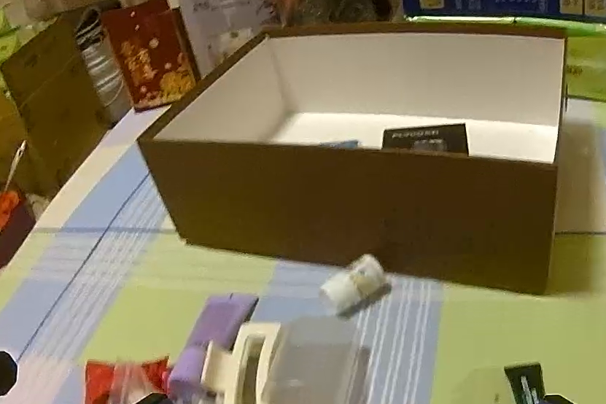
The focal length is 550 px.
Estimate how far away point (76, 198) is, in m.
0.603
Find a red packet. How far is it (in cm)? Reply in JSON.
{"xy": [106, 381], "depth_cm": 35.3}
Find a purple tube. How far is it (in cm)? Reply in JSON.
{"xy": [208, 334], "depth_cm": 38.7}
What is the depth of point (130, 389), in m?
0.344
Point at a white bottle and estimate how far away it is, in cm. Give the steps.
Location: (355, 282)
Endpoints: (329, 302), (381, 266)
Size in pixels = sqrt((381 - 329)^2 + (302 - 266)^2) = 63 px
True size: about 4.8 cm
Distance = focal length * true size / size in pixels = 550 * 4.8 / 63 = 41.9 cm
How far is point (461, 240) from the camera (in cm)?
37.8
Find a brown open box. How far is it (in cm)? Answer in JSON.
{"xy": [357, 202], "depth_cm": 38.8}
